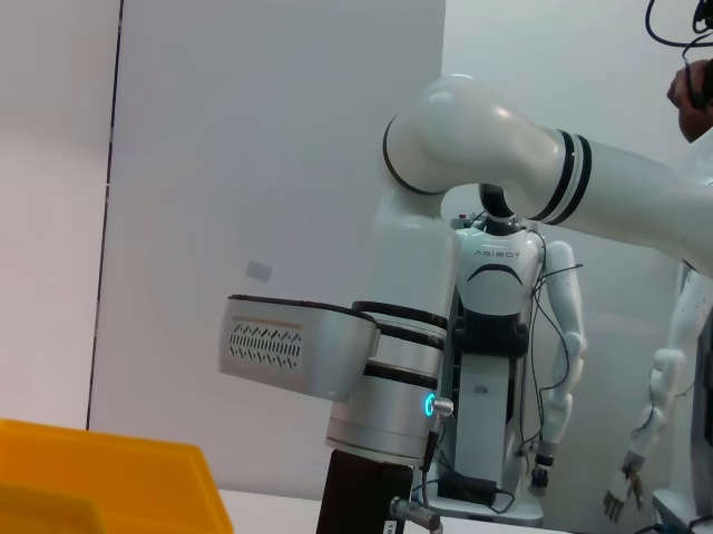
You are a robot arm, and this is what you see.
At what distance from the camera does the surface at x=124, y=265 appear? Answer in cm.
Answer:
83.9
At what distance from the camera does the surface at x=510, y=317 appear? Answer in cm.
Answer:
230.5
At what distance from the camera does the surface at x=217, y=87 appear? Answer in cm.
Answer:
83.6
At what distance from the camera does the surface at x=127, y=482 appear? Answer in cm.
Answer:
52.7
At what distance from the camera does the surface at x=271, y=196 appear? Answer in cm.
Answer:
82.1
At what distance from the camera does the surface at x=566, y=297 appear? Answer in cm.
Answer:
222.5
